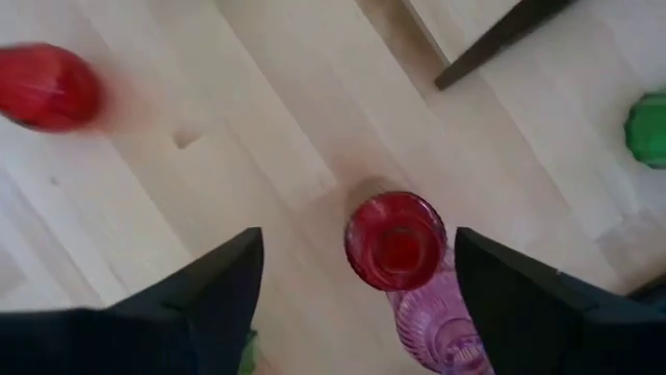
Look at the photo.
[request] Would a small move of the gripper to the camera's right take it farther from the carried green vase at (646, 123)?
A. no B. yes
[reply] A
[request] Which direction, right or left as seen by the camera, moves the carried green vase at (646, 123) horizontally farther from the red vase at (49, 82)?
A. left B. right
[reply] B
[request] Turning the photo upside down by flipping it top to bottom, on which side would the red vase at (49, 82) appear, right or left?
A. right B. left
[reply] B
